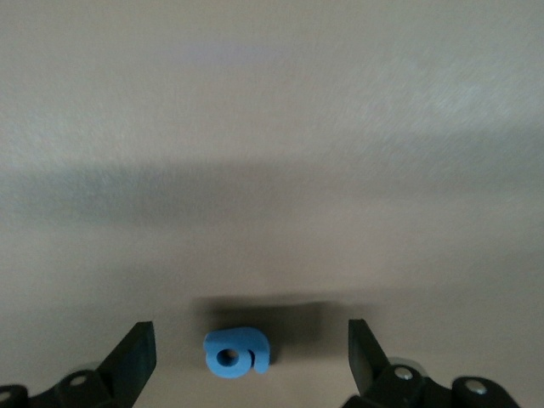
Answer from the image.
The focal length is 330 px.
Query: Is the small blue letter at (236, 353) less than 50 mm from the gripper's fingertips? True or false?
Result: true
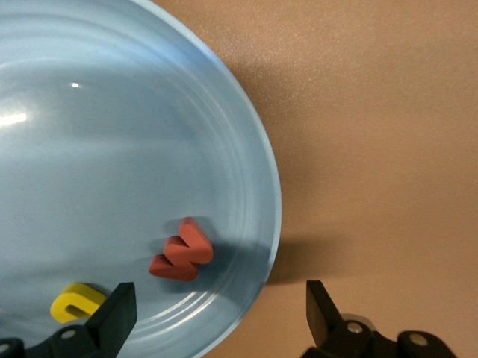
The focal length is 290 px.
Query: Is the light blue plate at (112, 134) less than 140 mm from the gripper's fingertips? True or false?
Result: true
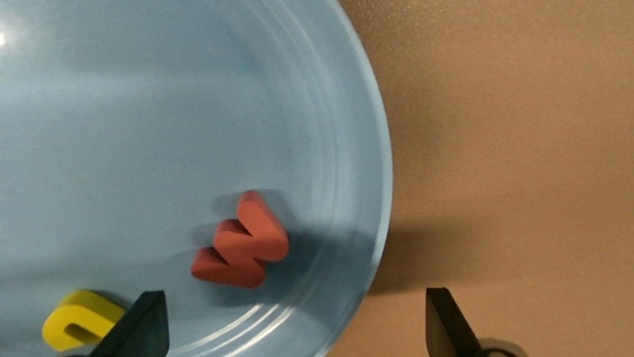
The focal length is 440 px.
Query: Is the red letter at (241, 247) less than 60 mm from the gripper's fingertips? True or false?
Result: true
